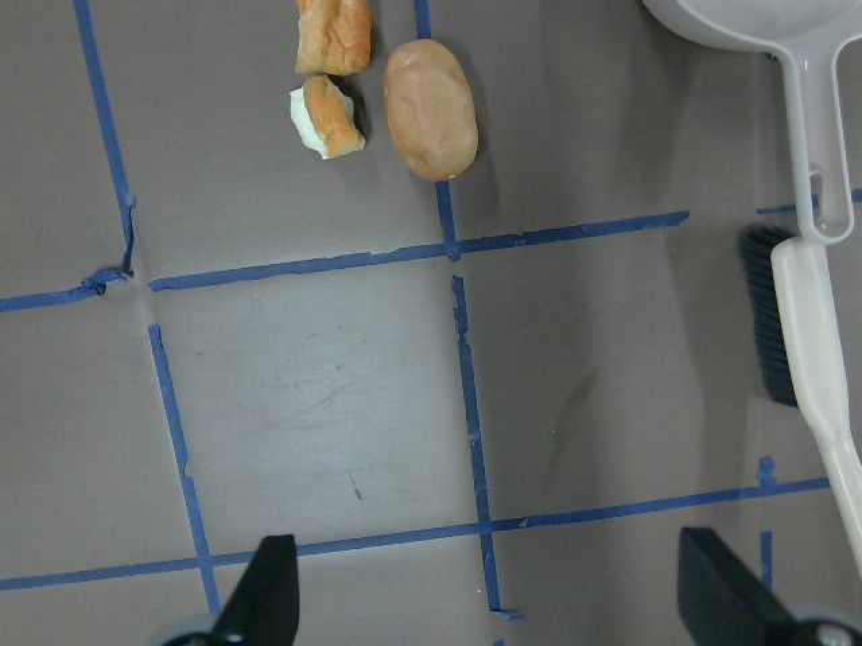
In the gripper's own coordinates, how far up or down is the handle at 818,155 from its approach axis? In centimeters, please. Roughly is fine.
up by 14 cm
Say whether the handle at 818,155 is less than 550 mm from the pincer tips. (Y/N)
Y
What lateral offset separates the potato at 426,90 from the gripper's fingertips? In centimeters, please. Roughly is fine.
left by 2 cm
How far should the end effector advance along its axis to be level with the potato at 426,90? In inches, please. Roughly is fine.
roughly 10 in
